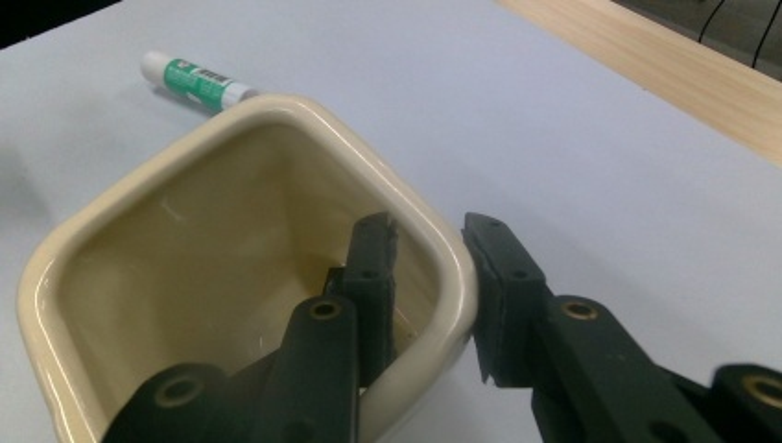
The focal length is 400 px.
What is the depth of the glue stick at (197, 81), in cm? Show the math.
Actual size ≈ 2.4 cm
Endpoints: (191, 99), (203, 68)
Size in the image = √((203 - 191)² + (99 - 68)²) = 33 px
Distance from the camera = focal length × actual size / size in the image = 400 × 2.4 / 33 = 29.1 cm
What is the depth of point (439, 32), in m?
0.323
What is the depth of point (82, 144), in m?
0.291
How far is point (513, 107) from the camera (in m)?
0.278
